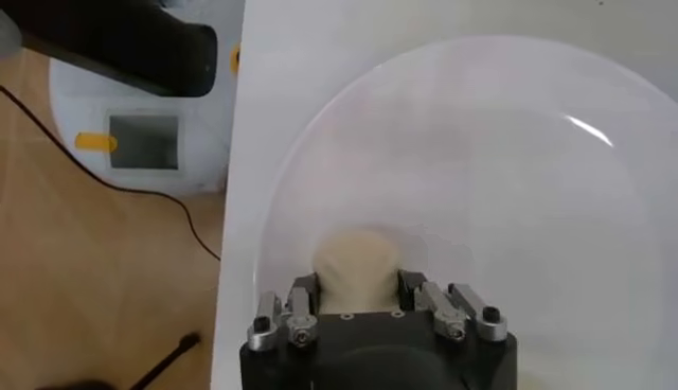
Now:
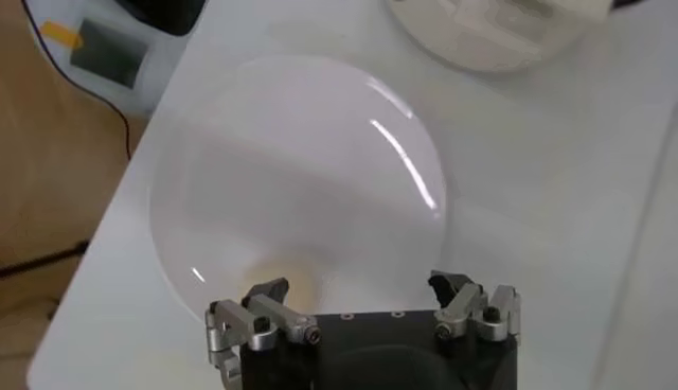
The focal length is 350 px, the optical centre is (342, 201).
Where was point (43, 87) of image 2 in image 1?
[99, 196]
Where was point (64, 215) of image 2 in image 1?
[159, 316]
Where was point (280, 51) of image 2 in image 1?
[363, 60]
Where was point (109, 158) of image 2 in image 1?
[180, 244]
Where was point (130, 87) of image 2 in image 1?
[175, 167]
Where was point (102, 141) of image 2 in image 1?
[167, 230]
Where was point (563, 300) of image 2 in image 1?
out of view
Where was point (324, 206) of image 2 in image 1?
[519, 268]
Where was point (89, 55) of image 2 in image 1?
[126, 152]
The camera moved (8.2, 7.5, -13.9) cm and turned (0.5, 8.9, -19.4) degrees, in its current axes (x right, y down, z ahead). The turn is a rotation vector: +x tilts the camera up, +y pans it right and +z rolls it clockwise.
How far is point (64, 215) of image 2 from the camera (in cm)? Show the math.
Match in image 1: (159, 316)
Lens distortion: small
Corrected for the turn = (159, 316) rotated by (-0.5, -8.9, 19.4) degrees = (50, 247)
Shift in y = 247 - 215 = 32 px
Pixels from centre = 247 - 201 = 46 px
Depth = (focal length * move down - pixels from centre * move ahead) / shift = (350 * 7.5 - 46 * (-13.9)) / 32 = (2625 - (-639.4)) / 32 = 3264.4 / 32 = 102.0 cm
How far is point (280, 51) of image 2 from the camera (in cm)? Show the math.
Match in image 1: (363, 60)
Lens distortion: small
Corrected for the turn = (363, 60) rotated by (-0.5, -8.9, 19.4) degrees = (354, 70)
Shift in x = 354 - 280 = 74 px
Pixels from centre = 354 - 342 = 12 px
Depth = (focal length * move right - pixels from centre * move ahead) / shift = (350 * 8.2 - 12 * (-13.9)) / 74 = (2870 - (-166.8)) / 74 = 3036.8 / 74 = 41.0 cm
